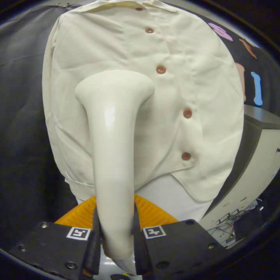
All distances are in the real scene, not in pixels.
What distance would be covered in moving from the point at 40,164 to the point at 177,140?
380mm

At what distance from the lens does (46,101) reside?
196mm

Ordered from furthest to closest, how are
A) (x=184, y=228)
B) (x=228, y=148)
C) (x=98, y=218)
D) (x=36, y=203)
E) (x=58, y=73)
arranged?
1. (x=36, y=203)
2. (x=228, y=148)
3. (x=58, y=73)
4. (x=98, y=218)
5. (x=184, y=228)

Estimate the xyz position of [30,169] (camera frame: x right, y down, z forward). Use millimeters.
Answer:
(-318, 98, 263)

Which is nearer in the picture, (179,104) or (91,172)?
(179,104)

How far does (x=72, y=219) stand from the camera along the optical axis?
7.6 cm

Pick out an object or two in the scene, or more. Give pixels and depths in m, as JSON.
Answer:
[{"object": "buttons", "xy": [160, 70], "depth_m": 0.165}]

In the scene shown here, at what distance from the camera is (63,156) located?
230 millimetres

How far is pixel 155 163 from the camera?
0.675ft

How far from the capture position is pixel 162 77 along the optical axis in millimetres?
169

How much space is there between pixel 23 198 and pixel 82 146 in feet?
1.048

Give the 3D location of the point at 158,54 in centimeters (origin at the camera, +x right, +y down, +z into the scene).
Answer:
(3.6, -15.3, 15.6)

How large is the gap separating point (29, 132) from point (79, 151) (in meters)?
0.210

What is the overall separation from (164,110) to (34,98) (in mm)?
357

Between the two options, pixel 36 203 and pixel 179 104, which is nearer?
pixel 179 104

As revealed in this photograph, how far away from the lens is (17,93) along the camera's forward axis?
0.205m

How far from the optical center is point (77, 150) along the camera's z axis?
0.214 meters

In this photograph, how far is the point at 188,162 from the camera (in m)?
0.211
